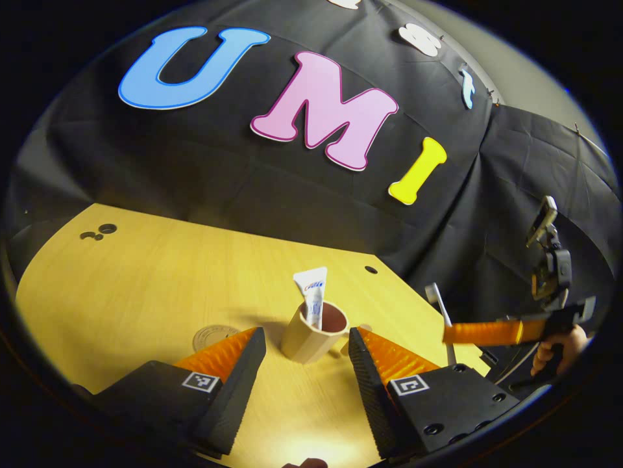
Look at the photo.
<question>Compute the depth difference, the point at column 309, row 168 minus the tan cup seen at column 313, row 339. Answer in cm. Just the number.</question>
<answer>29.4</answer>
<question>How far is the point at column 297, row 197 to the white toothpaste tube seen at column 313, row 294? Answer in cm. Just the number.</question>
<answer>38.8</answer>
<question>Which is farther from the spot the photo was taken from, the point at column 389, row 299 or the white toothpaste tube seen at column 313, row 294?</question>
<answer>point at column 389, row 299</answer>
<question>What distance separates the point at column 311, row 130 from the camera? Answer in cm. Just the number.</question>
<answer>46.2</answer>
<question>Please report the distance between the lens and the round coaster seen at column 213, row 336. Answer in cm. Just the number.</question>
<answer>24.9</answer>
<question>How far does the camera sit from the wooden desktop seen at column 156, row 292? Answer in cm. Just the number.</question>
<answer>26.8</answer>
